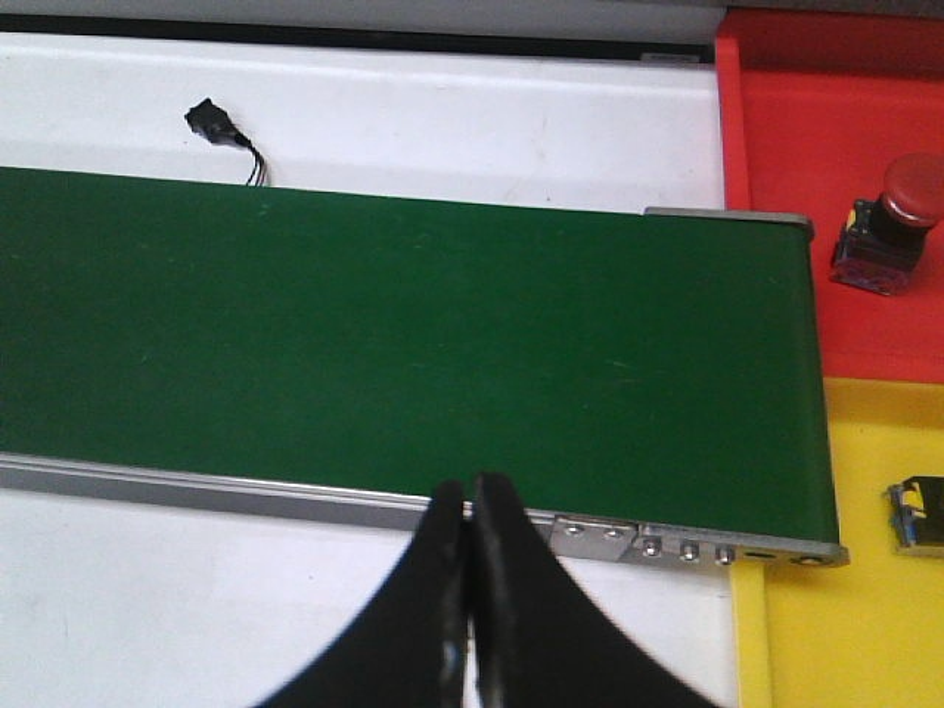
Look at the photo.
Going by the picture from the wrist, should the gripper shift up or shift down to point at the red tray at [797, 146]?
up
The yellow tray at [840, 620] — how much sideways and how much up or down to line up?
0.163 m right, then 0.164 m down
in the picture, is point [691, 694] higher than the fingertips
no
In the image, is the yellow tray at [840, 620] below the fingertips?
yes
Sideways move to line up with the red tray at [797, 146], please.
0.196 m right
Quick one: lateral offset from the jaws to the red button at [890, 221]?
0.201 m right
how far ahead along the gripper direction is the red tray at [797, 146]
0.364 m
